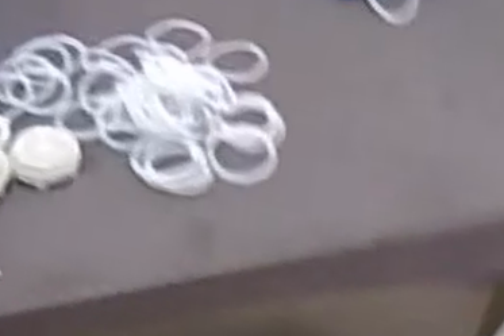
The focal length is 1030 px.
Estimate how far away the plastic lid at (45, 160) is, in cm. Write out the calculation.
Edge pixels: (8, 156), (82, 156)
Actual size ~ 6.1 cm
Size in the image = 82 - 8 = 74 px
Depth = focal length * actual size / size in the image = 1030 * 6.1 / 74 = 84.9 cm
